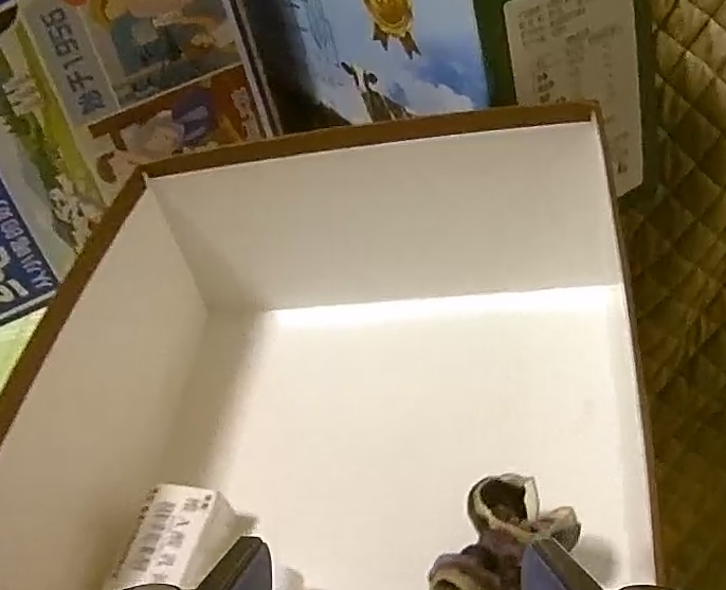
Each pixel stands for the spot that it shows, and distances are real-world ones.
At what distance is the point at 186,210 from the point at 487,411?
7.82 inches

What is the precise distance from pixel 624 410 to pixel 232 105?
32.2cm

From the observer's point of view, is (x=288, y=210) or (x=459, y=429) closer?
(x=459, y=429)

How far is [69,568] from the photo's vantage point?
1.057ft

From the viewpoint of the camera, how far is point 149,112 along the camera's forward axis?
505 mm

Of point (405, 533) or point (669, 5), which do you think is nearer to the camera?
point (405, 533)

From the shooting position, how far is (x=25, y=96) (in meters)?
0.469

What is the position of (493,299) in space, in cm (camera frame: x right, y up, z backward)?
(7.4, -0.2, -44.7)

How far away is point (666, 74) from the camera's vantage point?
525mm

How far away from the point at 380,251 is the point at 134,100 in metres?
0.198

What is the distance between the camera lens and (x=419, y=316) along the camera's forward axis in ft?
1.483

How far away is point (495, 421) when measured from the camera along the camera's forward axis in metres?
0.384

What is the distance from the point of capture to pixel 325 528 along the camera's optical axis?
36.0 cm

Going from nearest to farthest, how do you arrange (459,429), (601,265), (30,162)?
(459,429)
(601,265)
(30,162)

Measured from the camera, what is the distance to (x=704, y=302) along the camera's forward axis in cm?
62.0

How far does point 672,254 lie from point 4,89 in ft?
1.641

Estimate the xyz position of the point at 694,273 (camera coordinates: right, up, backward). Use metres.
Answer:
(0.267, 0.021, -0.604)

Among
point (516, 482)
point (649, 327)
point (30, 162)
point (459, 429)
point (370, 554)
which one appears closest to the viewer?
point (516, 482)

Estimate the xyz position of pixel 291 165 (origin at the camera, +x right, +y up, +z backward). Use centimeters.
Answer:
(-3.7, 6.8, -41.1)

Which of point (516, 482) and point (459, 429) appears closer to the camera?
point (516, 482)

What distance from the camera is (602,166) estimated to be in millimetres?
346

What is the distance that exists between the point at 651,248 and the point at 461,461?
30.8 cm

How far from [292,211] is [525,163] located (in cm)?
12.7
